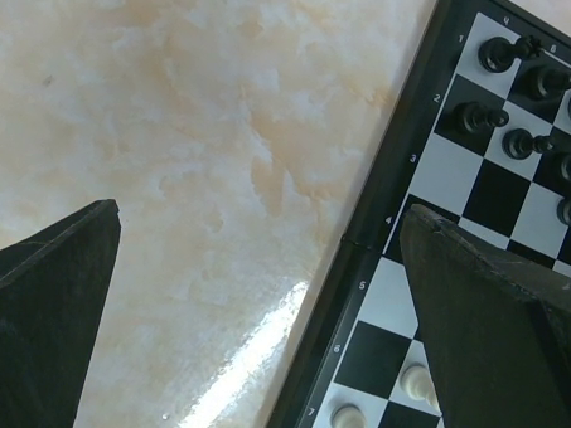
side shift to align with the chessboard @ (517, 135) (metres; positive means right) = +0.128
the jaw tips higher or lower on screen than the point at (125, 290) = higher
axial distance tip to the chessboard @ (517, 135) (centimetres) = 8.2
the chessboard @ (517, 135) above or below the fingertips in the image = above
